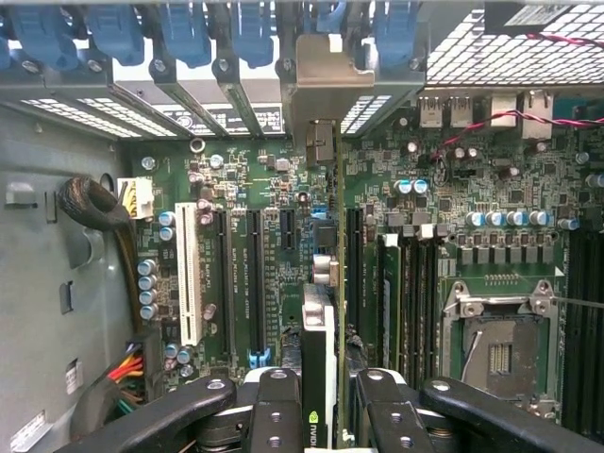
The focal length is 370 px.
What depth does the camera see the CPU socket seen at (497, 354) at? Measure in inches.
I'd say 9.4 in.

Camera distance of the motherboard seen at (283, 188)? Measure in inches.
I'd estimate 9.0 in.

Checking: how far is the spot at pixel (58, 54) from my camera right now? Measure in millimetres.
107 mm or so.

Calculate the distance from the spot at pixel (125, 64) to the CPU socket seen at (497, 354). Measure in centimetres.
About 25.8 cm apart.

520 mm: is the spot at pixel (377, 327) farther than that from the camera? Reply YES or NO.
NO

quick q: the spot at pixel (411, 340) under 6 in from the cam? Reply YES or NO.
NO

